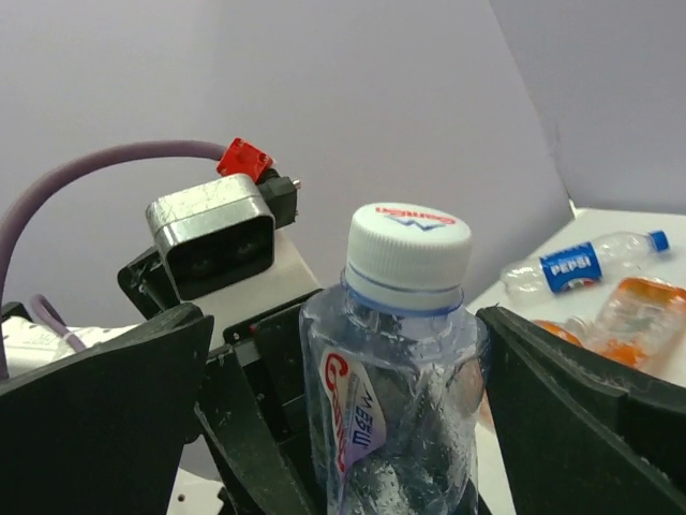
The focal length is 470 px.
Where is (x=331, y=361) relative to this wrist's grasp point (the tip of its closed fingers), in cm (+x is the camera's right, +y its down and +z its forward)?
(-0.2, 0.9, -2.8)

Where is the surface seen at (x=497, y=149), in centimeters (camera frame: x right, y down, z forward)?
(28.5, -19.8, 84.8)

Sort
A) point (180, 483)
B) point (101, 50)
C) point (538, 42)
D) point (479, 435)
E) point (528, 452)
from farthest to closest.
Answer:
point (538, 42)
point (101, 50)
point (479, 435)
point (180, 483)
point (528, 452)

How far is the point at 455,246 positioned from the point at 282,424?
0.122 metres

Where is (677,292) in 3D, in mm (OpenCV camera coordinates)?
(411, 43, 558)

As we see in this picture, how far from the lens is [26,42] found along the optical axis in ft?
1.871

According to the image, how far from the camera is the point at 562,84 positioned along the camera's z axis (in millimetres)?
783

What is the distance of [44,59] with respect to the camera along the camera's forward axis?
58.0 centimetres

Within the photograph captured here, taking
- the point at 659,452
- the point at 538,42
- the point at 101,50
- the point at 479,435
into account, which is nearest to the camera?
the point at 659,452

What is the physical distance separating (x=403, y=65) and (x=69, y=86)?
48.8 centimetres

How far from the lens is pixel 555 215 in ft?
3.019

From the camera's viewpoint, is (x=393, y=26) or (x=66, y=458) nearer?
(x=66, y=458)

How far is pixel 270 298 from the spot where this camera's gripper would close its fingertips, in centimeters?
5.6

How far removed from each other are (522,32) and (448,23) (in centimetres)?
13.2

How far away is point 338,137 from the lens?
73.5cm

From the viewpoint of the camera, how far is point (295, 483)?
163 millimetres

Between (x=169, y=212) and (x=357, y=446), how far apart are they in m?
0.102

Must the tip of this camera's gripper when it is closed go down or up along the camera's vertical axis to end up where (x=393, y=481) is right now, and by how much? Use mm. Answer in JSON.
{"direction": "down", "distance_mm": 43}

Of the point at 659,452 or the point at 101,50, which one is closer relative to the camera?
the point at 659,452

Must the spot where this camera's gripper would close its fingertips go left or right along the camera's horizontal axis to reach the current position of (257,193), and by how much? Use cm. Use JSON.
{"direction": "left", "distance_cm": 3.1}

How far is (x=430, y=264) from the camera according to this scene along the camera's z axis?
0.360 ft

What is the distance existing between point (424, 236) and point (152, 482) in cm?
8.7

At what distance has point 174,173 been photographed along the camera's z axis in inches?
25.70

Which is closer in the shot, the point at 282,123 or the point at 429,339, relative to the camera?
the point at 429,339

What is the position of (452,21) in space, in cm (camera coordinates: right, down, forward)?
(18.6, -39.8, 77.8)

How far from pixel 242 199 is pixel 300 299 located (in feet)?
0.168

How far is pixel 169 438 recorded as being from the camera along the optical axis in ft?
0.396
